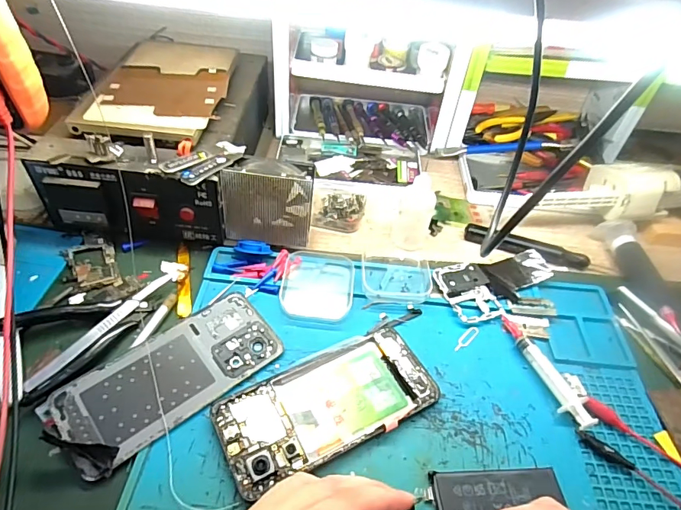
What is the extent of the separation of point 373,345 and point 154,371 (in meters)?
0.170

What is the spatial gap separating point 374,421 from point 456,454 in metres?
0.062

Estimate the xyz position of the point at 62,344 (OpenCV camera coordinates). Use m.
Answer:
(-0.222, 0.071, 0.347)

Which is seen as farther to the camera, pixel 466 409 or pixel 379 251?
pixel 379 251

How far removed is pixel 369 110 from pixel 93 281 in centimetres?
41.8

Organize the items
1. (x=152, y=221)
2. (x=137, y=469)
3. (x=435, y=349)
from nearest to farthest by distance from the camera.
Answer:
(x=137, y=469) → (x=435, y=349) → (x=152, y=221)

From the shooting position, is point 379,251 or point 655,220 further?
point 655,220

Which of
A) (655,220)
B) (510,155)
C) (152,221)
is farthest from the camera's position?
(510,155)

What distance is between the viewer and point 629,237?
46.5cm

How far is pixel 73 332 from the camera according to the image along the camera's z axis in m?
0.354

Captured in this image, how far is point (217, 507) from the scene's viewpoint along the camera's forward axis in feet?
0.904

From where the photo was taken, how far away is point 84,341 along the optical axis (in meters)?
0.342

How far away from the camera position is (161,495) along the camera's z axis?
0.910 ft

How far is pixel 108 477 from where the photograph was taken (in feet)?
0.924

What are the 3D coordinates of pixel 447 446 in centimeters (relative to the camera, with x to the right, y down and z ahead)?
(7.7, 13.7, 31.5)

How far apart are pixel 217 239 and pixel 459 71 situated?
0.330 m

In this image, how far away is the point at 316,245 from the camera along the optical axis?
1.474ft

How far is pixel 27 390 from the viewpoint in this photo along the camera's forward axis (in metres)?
0.313

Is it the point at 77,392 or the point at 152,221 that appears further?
the point at 152,221

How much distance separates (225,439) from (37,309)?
204mm

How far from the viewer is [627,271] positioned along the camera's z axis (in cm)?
45.0

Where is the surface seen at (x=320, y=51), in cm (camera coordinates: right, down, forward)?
(-2.3, -23.3, 50.8)

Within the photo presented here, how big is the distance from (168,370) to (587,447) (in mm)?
314
